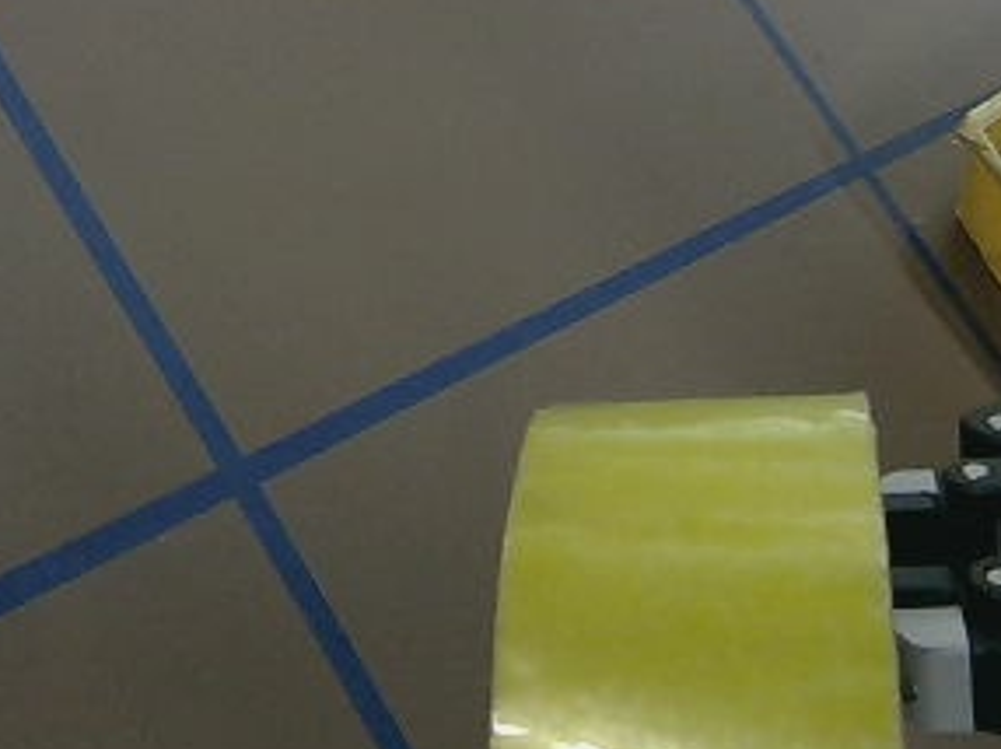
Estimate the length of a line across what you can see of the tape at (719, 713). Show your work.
True span ≈ 5.3 cm
Opposite edges: (492, 722), (898, 707)
Span in the image = √((898 - 492)² + (722 - 707)²) = 406 px
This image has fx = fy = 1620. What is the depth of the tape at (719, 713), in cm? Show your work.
Distance = focal length · true span / span in the image = 1620 · 5.3 / 406 = 21.1 cm
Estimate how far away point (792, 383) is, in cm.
67.3
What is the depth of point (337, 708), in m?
0.49
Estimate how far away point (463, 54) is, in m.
0.67
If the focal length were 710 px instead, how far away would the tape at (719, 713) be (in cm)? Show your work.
Distance = focal length · true span / span in the image = 710 · 5.3 / 406 = 9.3 cm
